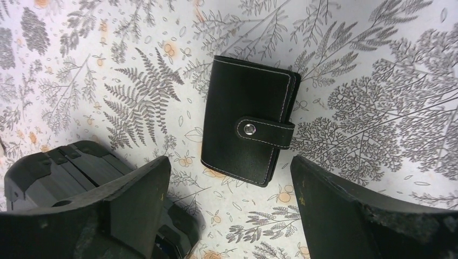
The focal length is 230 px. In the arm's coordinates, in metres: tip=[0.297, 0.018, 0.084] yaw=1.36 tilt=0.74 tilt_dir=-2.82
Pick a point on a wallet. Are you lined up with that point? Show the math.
Wallet: at (248, 128)
Going straight down, the gripper lands at: (257, 139)
Error right in the picture ≈ -0.007 m
Error up in the picture ≈ 0.010 m
Picture right, in the arm's axes = (cos(yaw), sin(yaw)) = (cos(1.36), sin(1.36)) = (0.209, 0.978)
Picture up, in the arm's axes = (-sin(yaw), cos(yaw)) = (-0.978, 0.209)
Move = error right · picture right + error up · picture up = -0.007 · (0.209, 0.978) + 0.010 · (-0.978, 0.209) = (-0.011, -0.005) m
New position = tip + move = (0.297, 0.018) + (-0.011, -0.005) = (0.286, 0.013) m
Length of the move = √((-0.011)² + (-0.005)²) = 0.012 m
Lined up (within 0.02 m)? 0.012 < 0.02, so yes
